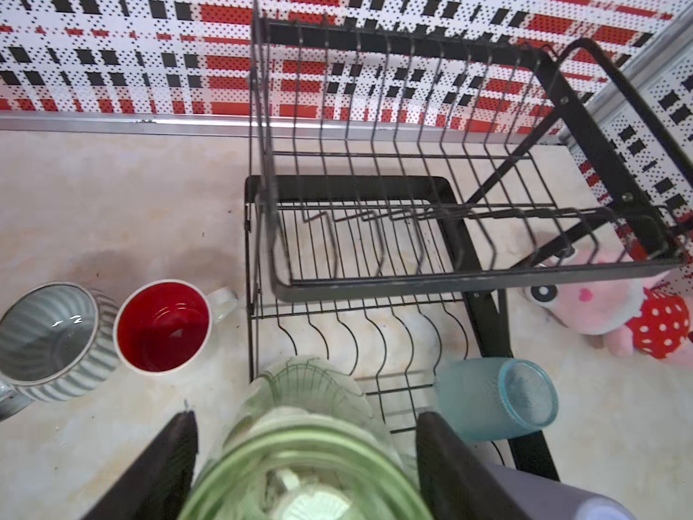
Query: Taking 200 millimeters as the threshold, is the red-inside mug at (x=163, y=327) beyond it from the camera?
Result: Yes.
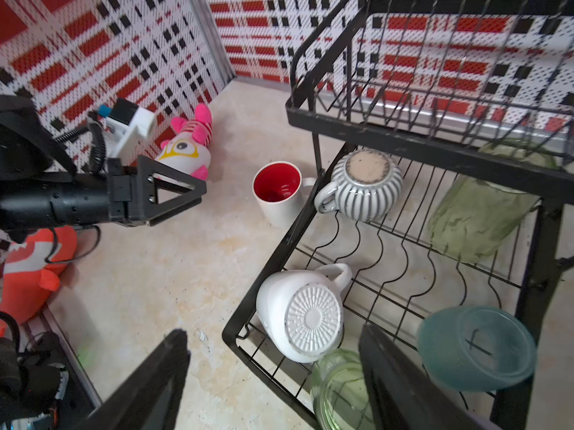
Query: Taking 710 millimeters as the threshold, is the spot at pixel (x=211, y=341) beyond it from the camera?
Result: No.
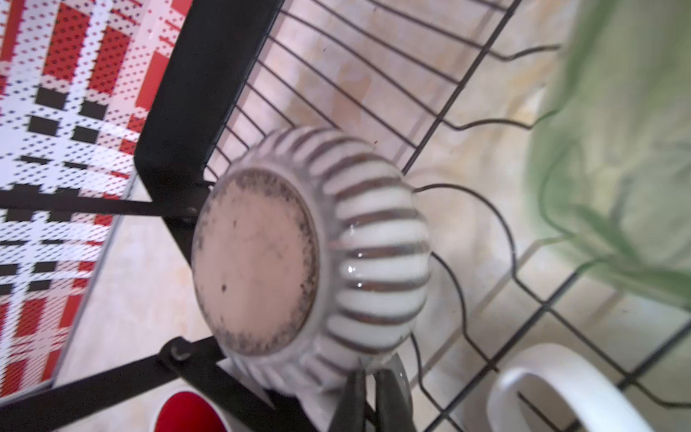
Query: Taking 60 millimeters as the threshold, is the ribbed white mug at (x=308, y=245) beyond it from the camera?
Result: Yes.
